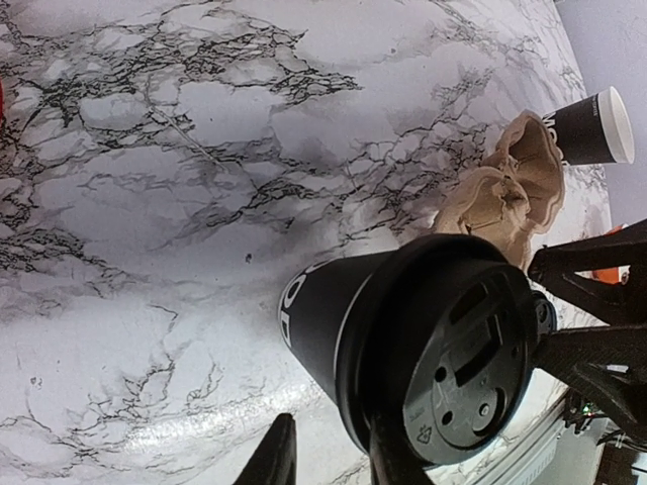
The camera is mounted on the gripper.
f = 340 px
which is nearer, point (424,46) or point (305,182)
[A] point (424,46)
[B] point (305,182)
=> B
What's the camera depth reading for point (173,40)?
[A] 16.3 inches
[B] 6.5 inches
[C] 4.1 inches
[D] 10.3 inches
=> B
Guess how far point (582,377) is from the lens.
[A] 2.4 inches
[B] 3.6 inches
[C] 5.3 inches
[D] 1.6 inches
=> B
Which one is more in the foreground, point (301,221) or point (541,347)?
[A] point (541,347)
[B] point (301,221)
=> A
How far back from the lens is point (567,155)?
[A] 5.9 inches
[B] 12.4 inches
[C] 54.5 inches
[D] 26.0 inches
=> B
